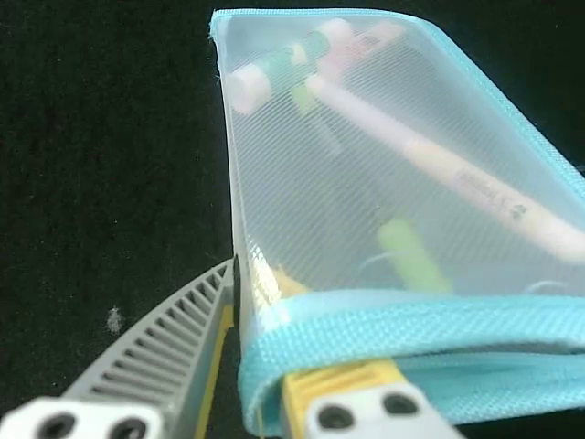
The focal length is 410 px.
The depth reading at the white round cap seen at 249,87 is two hundred eighteen millimetres.
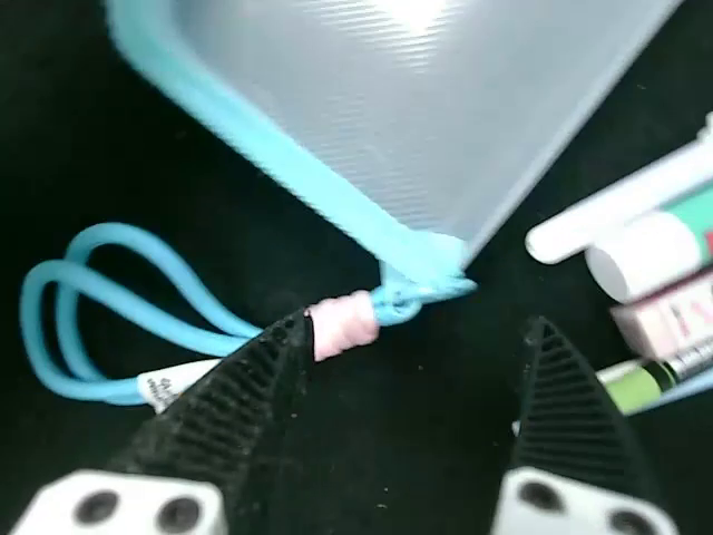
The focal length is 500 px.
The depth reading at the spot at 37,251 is one hundred sixty-one millimetres.
